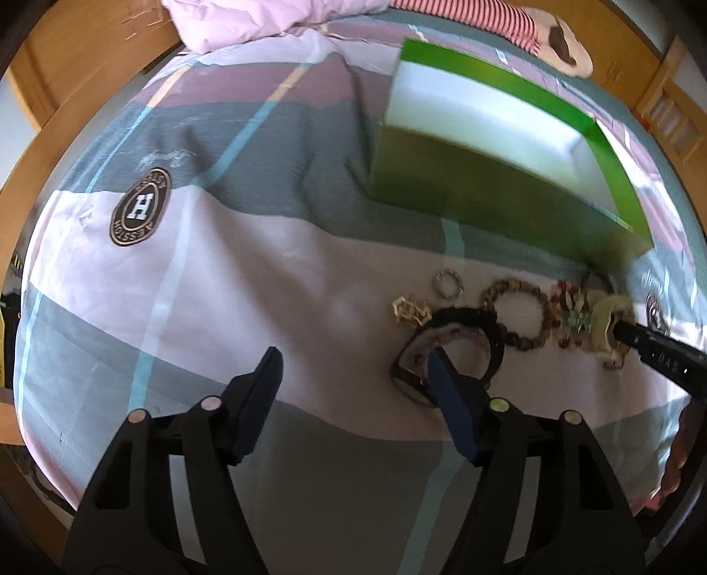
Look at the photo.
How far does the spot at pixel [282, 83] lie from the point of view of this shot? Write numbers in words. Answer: twenty-seven centimetres
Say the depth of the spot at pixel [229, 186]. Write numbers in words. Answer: twenty centimetres
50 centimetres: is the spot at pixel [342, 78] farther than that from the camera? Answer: no
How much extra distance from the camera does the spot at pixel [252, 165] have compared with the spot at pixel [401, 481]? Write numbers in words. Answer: eight centimetres
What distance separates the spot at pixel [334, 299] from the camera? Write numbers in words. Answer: seventeen centimetres
